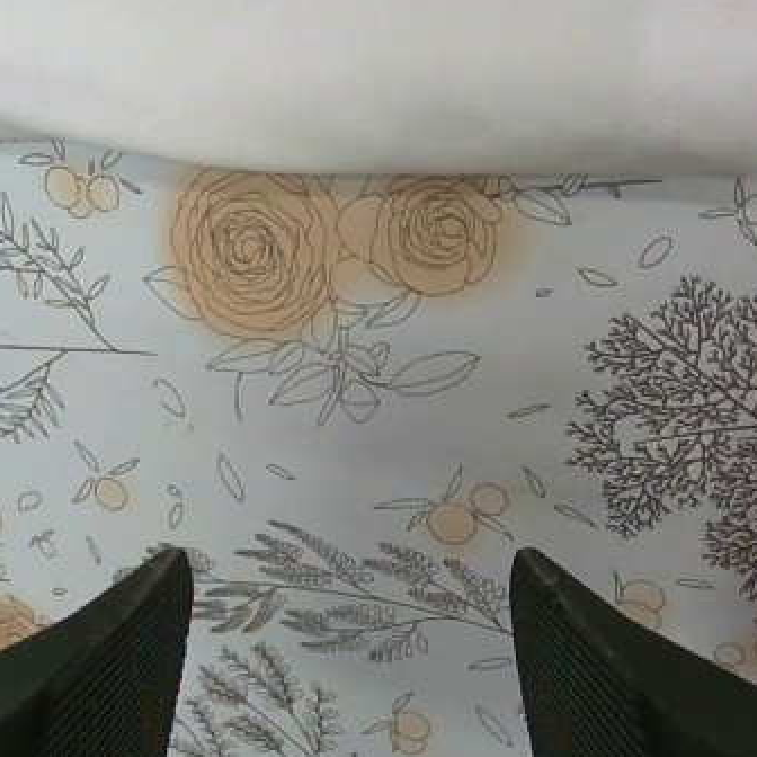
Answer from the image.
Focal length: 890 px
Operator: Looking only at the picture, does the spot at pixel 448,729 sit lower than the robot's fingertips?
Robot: yes
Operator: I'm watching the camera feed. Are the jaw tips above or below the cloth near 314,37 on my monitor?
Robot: below
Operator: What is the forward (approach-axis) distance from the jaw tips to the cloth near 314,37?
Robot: 9.2cm
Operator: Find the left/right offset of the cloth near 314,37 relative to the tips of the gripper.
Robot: 0.7cm left
